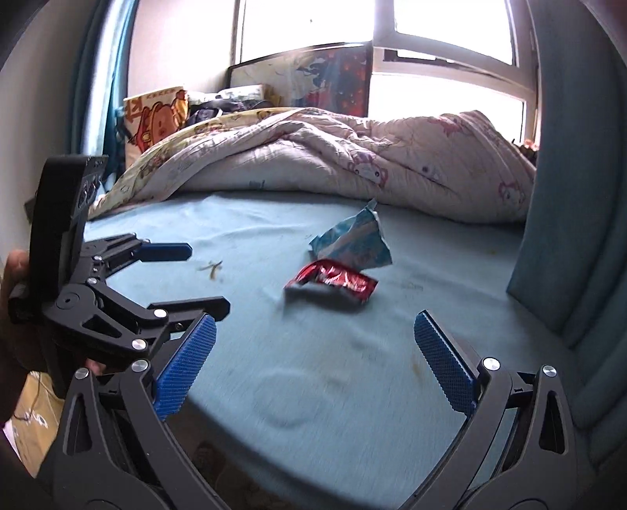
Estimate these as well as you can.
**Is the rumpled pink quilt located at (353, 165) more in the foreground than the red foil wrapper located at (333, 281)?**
No.

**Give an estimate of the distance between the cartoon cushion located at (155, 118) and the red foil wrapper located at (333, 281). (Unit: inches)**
Approximately 33.2 in.

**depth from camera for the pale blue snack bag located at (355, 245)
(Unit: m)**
Approximately 0.290 m.

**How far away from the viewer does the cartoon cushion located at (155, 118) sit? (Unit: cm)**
Approximately 62.4 cm.

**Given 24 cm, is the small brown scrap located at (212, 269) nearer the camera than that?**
No.

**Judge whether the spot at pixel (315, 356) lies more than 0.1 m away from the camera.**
Yes.

